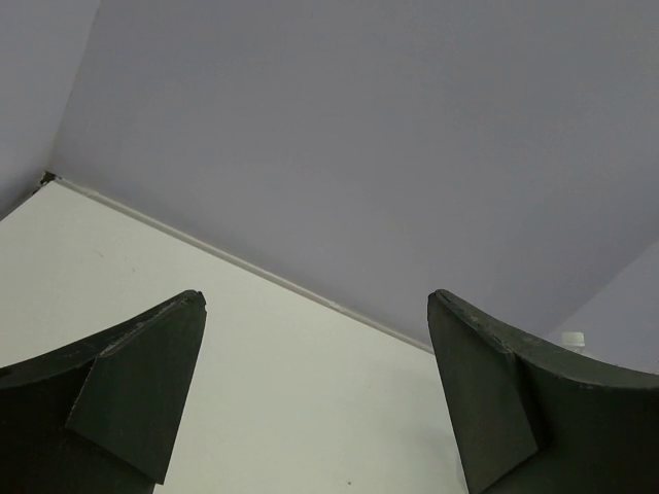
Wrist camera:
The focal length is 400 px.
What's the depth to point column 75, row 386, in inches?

3.0 inches or so.

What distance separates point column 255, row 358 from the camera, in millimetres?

The depth is 645 millimetres.

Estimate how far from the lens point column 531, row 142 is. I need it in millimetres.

The camera is 773 millimetres from point column 531, row 142.

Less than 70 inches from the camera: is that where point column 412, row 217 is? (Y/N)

Y

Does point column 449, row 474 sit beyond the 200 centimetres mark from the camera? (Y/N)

N

